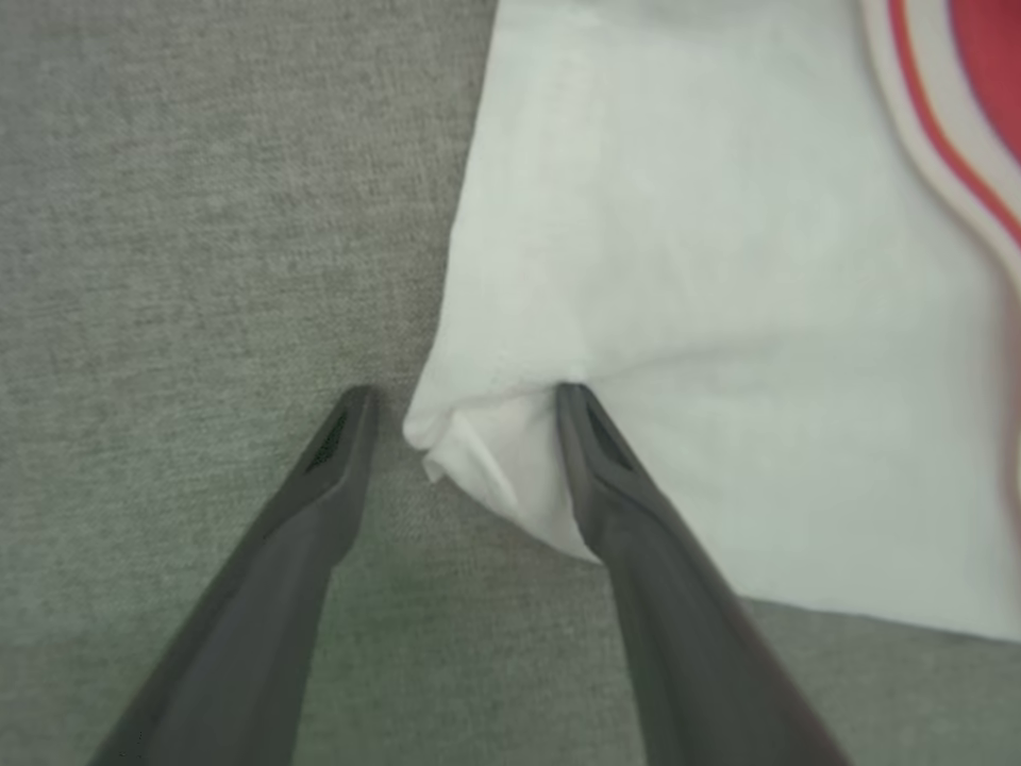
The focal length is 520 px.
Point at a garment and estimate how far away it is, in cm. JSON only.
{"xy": [717, 262], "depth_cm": 10.1}
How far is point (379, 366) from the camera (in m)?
0.093
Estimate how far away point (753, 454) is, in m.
0.104
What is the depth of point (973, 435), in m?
0.105
